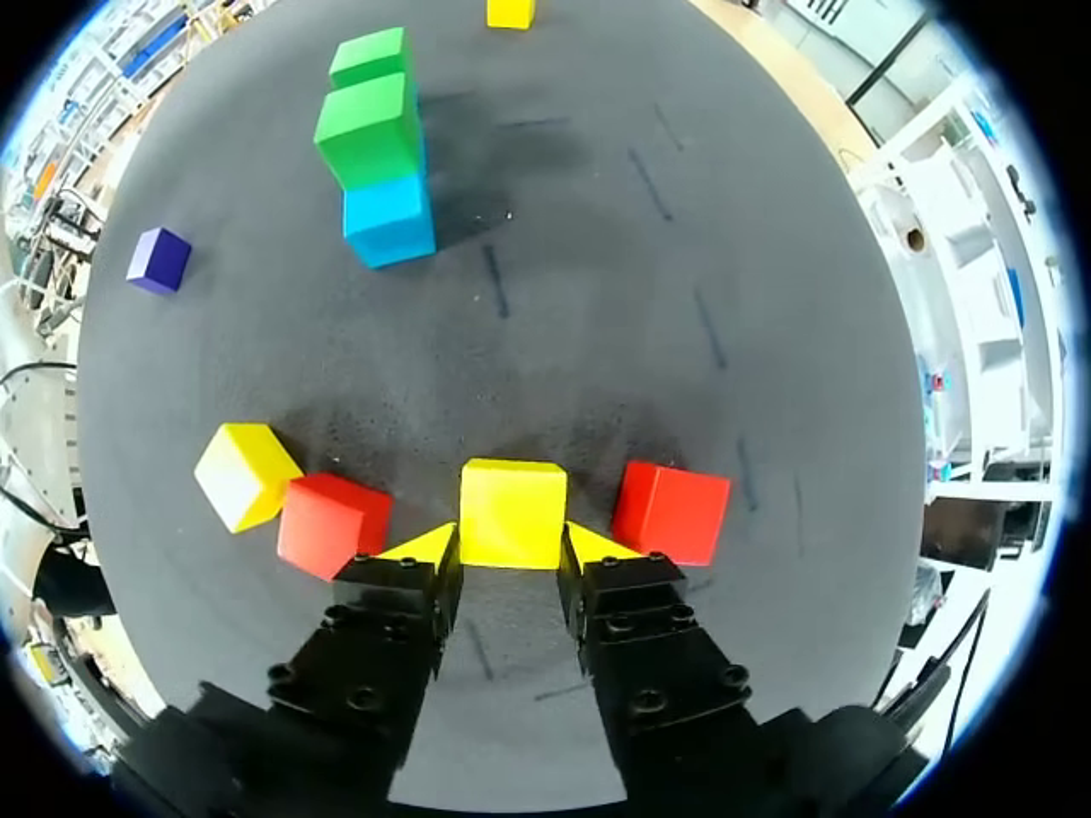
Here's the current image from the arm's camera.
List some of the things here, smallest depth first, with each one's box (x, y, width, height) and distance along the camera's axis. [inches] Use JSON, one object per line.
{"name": "green cube", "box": [314, 73, 109, 118], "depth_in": 3.2}
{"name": "red cube", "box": [278, 474, 116, 107], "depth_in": 3.7}
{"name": "red cube", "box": [612, 462, 119, 104], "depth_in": 3.9}
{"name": "blue cube", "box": [343, 174, 93, 95], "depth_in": 4.2}

